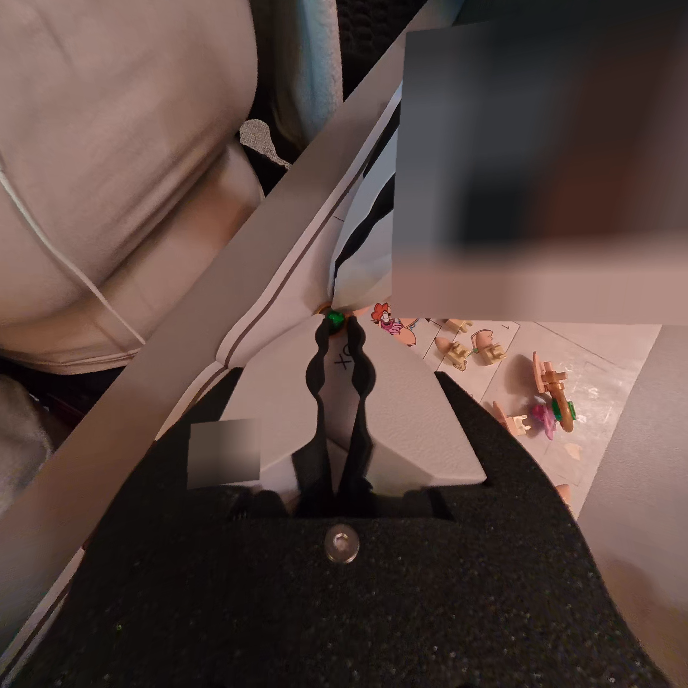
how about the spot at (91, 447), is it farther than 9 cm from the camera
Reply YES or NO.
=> YES
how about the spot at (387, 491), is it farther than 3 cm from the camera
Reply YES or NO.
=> YES
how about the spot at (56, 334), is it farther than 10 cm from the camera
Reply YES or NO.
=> YES
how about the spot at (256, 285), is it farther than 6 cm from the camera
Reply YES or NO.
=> YES
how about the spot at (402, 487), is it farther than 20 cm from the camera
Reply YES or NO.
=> NO
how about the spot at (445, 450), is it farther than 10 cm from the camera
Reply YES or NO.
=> NO
